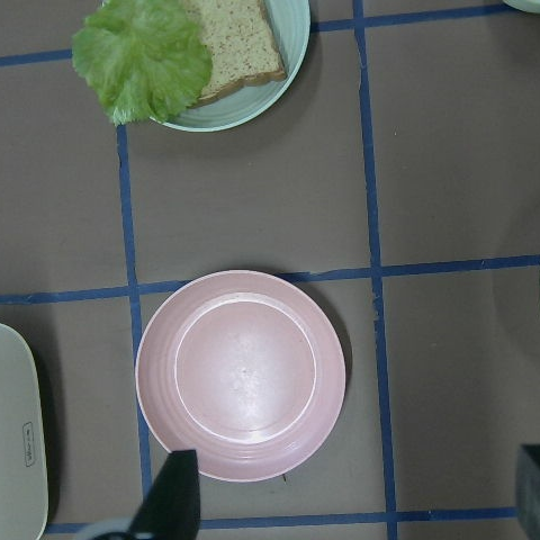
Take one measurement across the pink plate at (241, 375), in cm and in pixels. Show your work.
Actual span ≈ 20.1 cm
Edge pixels: (153, 317), (329, 432)
Span in the image = √((329 - 153)² + (432 - 317)²) = 210 px
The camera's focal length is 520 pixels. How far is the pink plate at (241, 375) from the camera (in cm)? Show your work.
Distance = focal length · actual span / span in the image = 520 · 20.1 / 210 = 49.8 cm
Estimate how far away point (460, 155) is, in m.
0.502
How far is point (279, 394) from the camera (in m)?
0.515
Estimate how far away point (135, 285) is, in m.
0.526
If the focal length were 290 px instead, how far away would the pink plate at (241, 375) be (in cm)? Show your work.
Distance = focal length · actual span / span in the image = 290 · 20.1 / 210 = 27.8 cm
